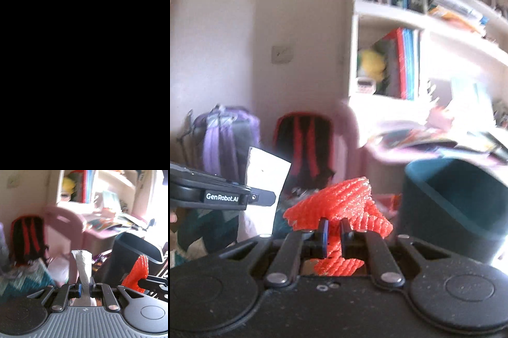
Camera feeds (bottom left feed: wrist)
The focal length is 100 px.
the white crumpled paper tissue @ (84,265) z-depth (inches) ... 5
distance the teal zigzag blanket @ (15,282) to the surface at (112,221) (inches) ... 28
camera-to-teal zigzag blanket @ (15,282) distance (inches) ... 20
the surface at (134,187) depth from viewpoint (inches) ... 37
camera-nearest of the surface at (136,279) and the surface at (113,200) ... surface at (136,279)
farther from viewpoint the surface at (24,256) vs the surface at (112,221) ... surface at (24,256)
the surface at (53,177) depth value (inches) ... 20
